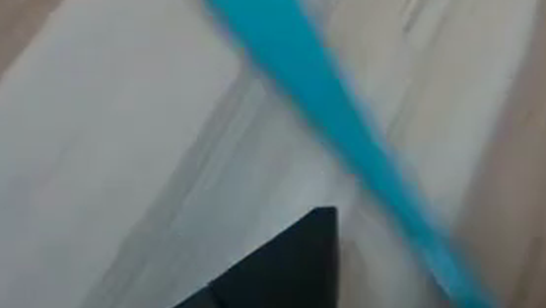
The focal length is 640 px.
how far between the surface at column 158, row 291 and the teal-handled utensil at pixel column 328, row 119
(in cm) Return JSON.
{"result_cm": 4.5}
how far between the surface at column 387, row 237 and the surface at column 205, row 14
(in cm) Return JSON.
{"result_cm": 6.2}
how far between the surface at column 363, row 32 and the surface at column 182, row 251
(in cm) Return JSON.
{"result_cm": 5.7}
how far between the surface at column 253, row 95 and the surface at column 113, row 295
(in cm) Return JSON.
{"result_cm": 4.6}
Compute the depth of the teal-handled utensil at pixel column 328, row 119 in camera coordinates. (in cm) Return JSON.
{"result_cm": 12.8}
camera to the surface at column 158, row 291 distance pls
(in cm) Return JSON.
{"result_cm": 12.5}
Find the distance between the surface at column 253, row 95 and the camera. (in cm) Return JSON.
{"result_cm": 13.4}
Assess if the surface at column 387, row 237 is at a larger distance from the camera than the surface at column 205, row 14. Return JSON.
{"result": false}
